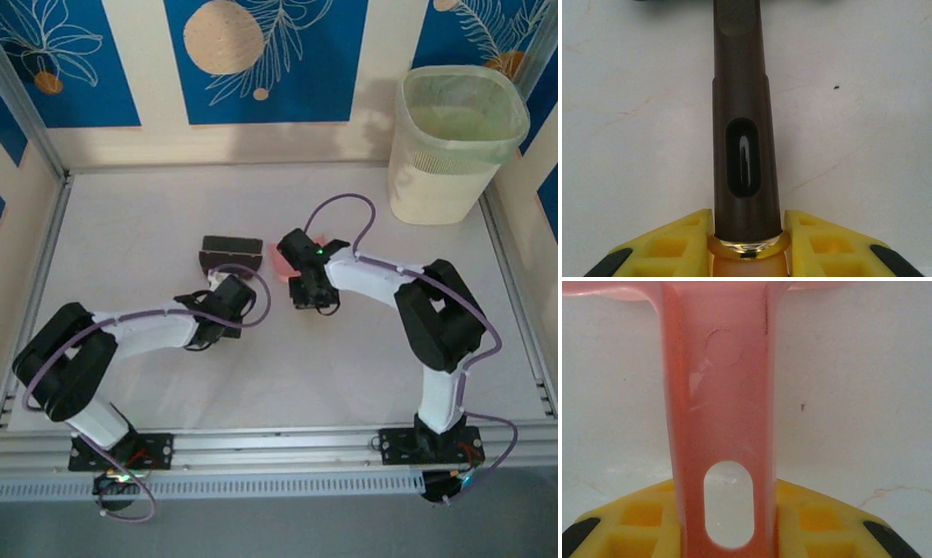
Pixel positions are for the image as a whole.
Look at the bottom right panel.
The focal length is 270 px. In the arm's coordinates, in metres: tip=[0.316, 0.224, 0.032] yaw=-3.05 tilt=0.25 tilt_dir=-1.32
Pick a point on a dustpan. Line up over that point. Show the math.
Dustpan: at (718, 387)
Spot straight below the gripper: (732, 467)
Error right in the image ≈ -0.003 m
Error up in the image ≈ 0.039 m
Image right, in the arm's axes = (cos(yaw), sin(yaw)) = (cos(-3.05), sin(-3.05)) = (-0.996, -0.091)
Image up, in the arm's axes = (-sin(yaw), cos(yaw)) = (0.091, -0.996)
Move = error right * image right + error up * image up = -0.003 * (-0.996, -0.091) + 0.039 * (0.091, -0.996) = (0.007, -0.039) m
Goal = tip + move = (0.316, 0.224) + (0.007, -0.039) = (0.323, 0.185) m
Distance to move = sqrt(0.007^2 + (-0.039)^2) = 0.040 m
Lined up before the move (within 0.02 m)? 0.040 >= 0.02, so no
